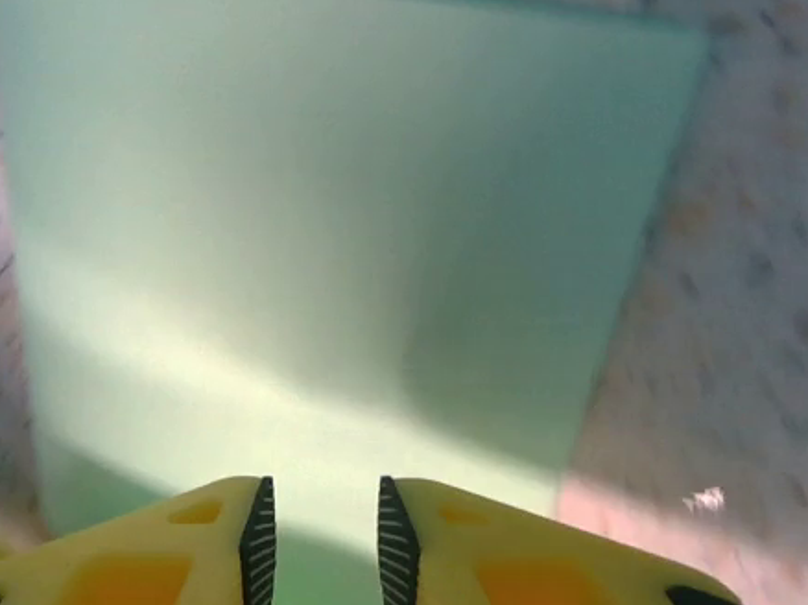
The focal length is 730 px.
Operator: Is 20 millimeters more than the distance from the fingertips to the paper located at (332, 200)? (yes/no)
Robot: No
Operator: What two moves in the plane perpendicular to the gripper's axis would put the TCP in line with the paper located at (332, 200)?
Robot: 1 millimeter to the right, 34 millimeters up
